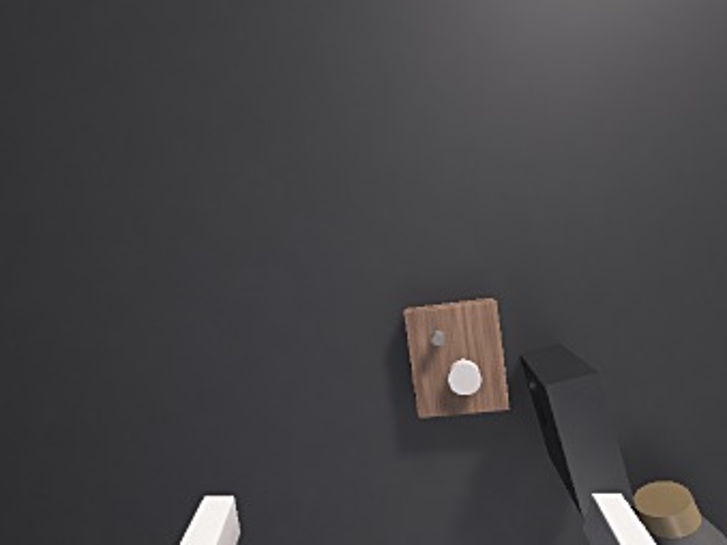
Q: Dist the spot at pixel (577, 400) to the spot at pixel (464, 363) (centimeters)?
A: 6.3 cm.
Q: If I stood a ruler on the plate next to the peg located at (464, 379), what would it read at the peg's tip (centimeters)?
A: 0.9 cm.
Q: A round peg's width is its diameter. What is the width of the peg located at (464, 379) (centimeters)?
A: 1.9 cm.
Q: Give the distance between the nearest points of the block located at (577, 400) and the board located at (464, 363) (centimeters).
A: 1.2 cm.
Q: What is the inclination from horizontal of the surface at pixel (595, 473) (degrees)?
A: 0°.
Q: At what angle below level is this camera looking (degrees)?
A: 80°.
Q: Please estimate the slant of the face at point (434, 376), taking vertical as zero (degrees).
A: 90°.
